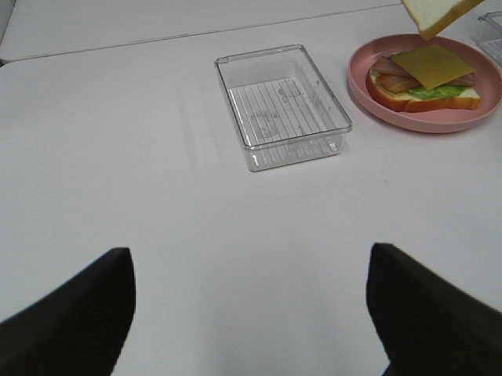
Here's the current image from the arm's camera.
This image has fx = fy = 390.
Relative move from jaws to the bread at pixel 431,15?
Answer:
8.5 in right, then 3.2 in up, then 14.9 in forward
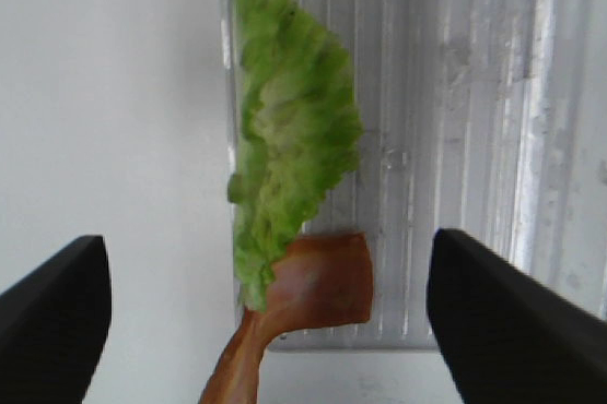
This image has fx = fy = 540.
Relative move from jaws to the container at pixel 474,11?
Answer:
3.3 in right, then 1.6 in up, then 4.5 in forward
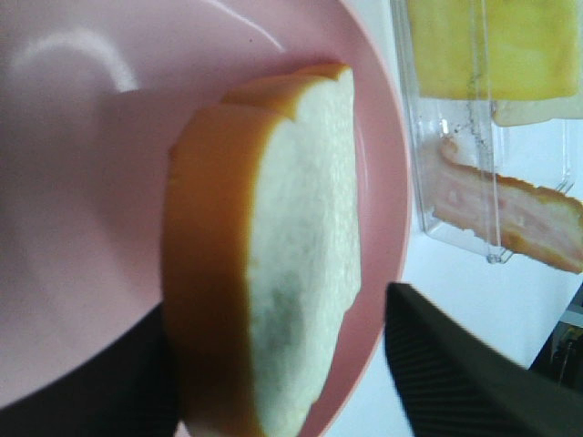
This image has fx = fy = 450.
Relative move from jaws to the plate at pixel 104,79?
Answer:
2.3 in left, then 2.2 in up, then 1.8 in forward
